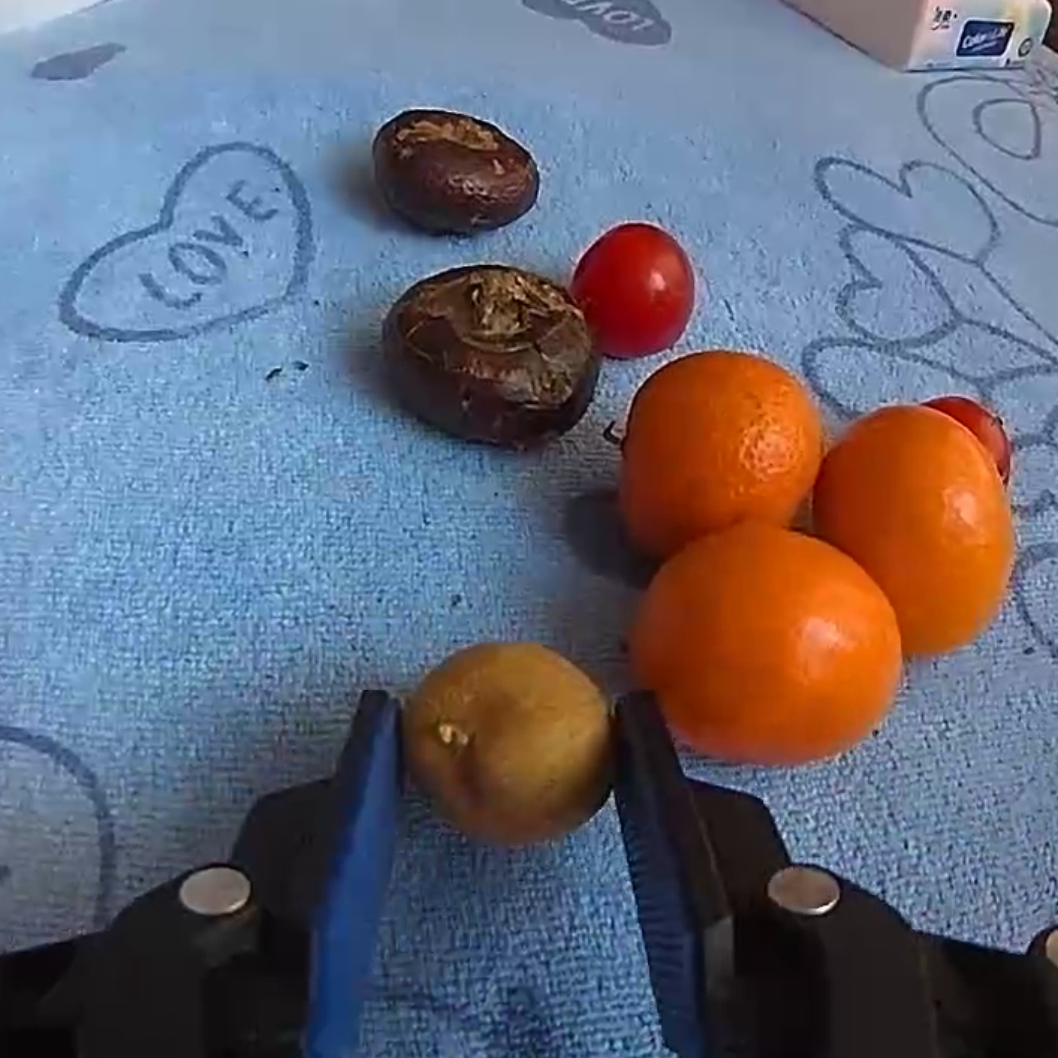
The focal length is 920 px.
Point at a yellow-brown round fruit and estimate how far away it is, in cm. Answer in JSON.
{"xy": [505, 732], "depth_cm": 11.0}
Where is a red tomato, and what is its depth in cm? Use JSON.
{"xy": [630, 286], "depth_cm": 18.8}
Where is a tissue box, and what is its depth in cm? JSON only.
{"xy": [912, 9], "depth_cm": 35.5}
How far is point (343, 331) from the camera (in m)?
0.20
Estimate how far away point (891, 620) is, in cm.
12.8
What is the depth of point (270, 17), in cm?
30.8
